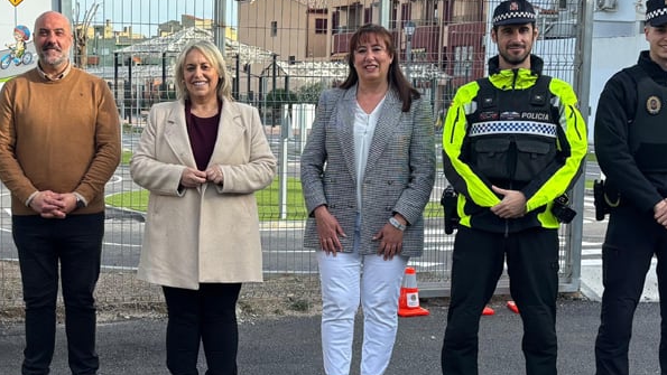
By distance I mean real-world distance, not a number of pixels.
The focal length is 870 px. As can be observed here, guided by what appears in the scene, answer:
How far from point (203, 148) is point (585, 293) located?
4235mm

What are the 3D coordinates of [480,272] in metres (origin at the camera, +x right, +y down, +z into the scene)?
(0.69, 0.40, 4.39)

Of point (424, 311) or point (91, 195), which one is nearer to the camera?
point (91, 195)

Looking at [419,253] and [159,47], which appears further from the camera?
[159,47]

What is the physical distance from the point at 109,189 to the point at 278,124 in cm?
148

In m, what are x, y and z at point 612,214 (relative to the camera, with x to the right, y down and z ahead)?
(1.34, 0.12, 4.53)

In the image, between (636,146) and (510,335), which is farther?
(510,335)

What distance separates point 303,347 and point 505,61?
2.40 metres

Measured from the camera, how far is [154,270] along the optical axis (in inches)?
165

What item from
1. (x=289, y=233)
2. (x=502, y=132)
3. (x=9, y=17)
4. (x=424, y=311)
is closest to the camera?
(x=502, y=132)

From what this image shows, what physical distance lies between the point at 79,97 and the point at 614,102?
264 cm

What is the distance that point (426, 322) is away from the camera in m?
6.47

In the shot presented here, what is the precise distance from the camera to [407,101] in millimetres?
4384

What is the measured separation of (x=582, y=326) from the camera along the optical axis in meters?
6.59

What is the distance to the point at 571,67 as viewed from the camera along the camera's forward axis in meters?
7.09

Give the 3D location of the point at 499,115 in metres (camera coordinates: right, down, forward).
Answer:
(0.78, -0.35, 4.30)

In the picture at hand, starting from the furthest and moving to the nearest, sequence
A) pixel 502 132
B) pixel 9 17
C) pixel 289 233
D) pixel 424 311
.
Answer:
pixel 289 233
pixel 424 311
pixel 9 17
pixel 502 132

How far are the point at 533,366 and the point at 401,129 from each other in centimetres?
128

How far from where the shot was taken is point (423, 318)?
6.59 meters

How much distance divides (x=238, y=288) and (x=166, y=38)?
222 centimetres

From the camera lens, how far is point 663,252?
4521 millimetres

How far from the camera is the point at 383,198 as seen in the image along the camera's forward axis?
171 inches

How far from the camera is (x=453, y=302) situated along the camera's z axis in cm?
446
